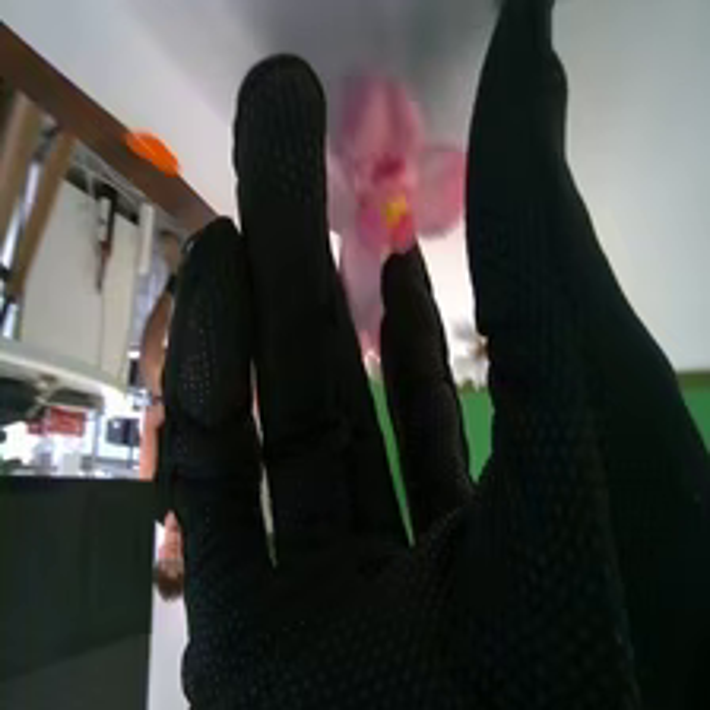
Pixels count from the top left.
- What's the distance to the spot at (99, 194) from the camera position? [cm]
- 176.4 centimeters
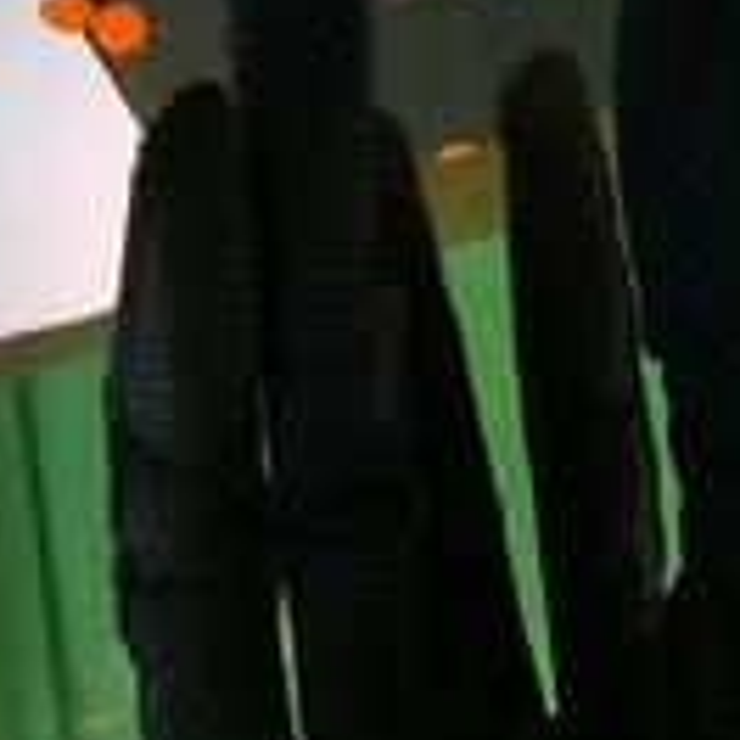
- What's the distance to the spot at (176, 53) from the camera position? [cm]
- 20.7 centimeters
